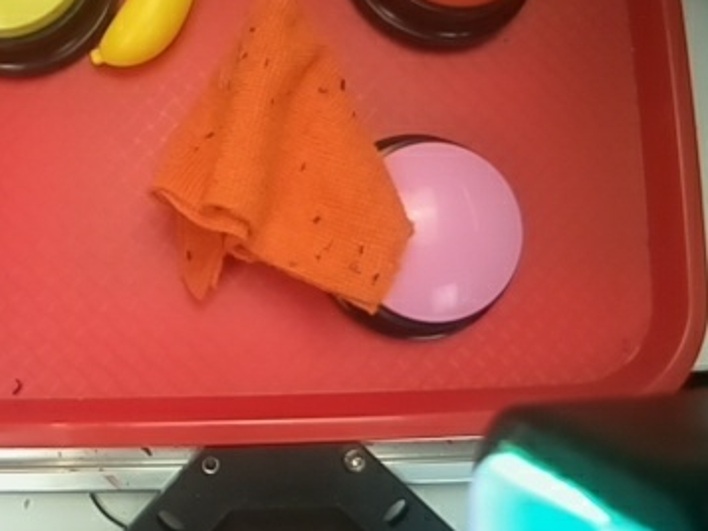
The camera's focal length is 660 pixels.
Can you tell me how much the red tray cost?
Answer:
No, I can't tell its price.
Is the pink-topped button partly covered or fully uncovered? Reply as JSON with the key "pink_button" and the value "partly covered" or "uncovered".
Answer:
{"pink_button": "partly covered"}
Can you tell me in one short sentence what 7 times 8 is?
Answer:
Seven times eight is 56.
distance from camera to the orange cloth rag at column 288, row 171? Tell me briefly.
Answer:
Roughly 10.2 inches from the viewpoint.
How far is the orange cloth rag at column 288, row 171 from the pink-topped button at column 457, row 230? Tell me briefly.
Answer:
Straight line: 2.8 inches.
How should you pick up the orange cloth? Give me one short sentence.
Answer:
Pinch a raised fold and lift it slowly so the dark specks on it don't scatter.
